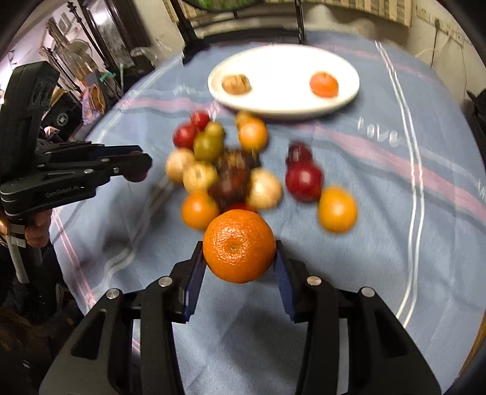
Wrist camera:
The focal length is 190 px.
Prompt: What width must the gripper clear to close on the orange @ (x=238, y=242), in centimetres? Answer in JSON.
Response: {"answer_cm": 4.2}

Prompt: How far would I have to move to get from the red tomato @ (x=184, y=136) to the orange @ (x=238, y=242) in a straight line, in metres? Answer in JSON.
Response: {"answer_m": 0.177}

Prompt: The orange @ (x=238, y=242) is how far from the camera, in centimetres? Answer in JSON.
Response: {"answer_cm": 9.8}

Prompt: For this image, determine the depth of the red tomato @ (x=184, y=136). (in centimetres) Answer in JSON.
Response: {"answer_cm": 22.4}

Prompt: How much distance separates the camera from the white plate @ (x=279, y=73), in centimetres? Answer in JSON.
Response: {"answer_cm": 28.7}

